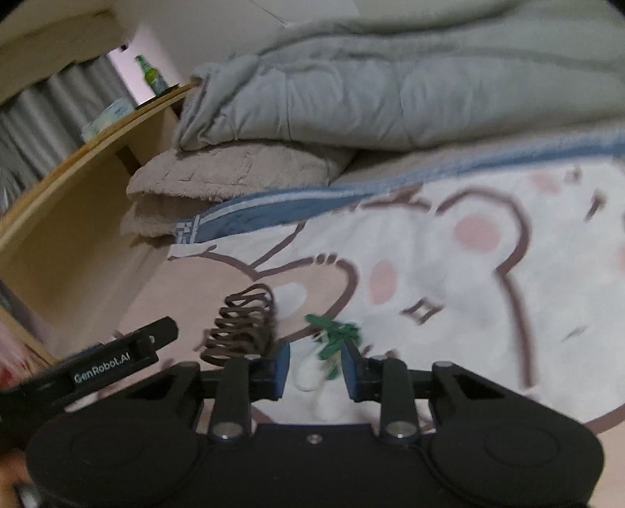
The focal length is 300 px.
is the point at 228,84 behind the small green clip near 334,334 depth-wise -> yes
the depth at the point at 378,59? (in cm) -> 47.9
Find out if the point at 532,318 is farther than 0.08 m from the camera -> yes
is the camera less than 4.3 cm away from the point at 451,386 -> no
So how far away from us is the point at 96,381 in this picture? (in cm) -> 10.6
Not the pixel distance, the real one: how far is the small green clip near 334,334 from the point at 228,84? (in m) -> 0.437
